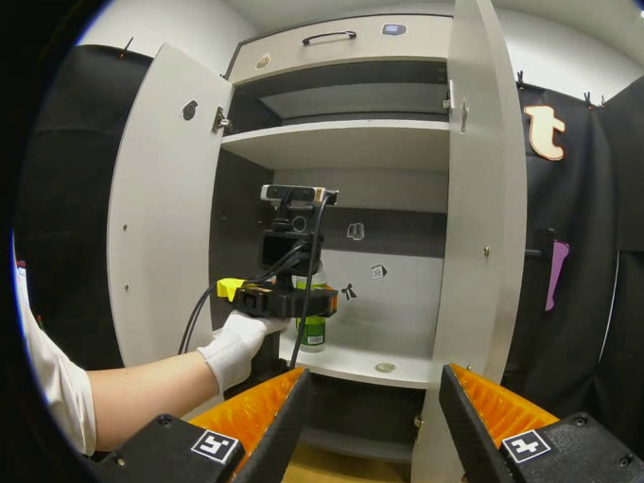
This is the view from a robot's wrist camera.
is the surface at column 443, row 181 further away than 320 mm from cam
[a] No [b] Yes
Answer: [b] Yes
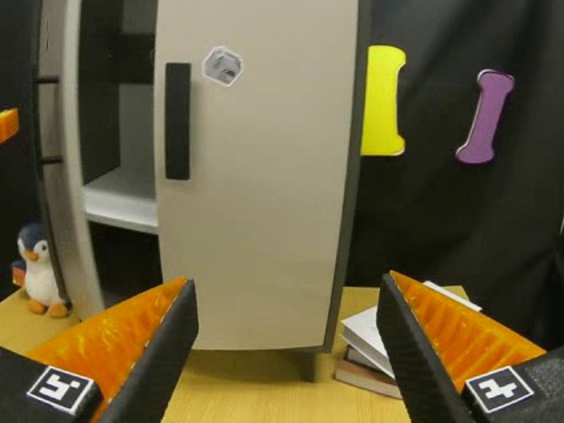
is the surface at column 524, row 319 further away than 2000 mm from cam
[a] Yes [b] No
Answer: [b] No
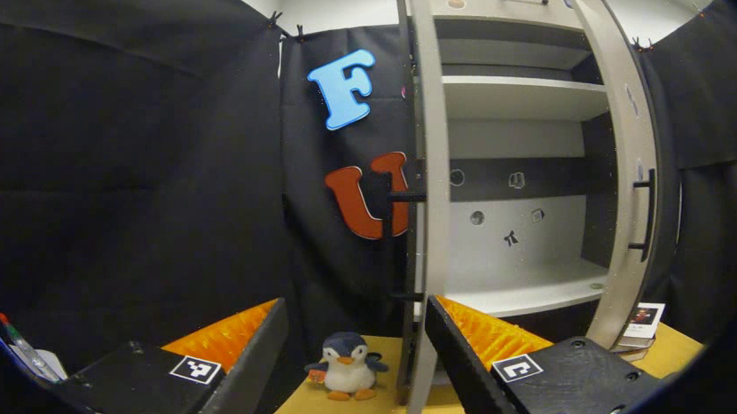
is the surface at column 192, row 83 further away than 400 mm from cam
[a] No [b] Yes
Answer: [b] Yes
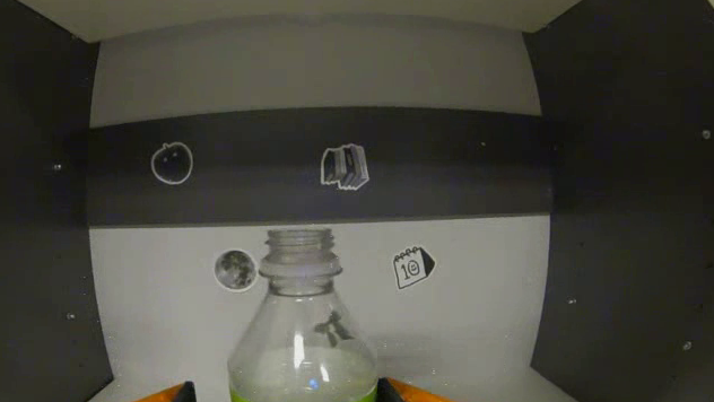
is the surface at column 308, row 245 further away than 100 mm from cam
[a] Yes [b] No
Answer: [a] Yes
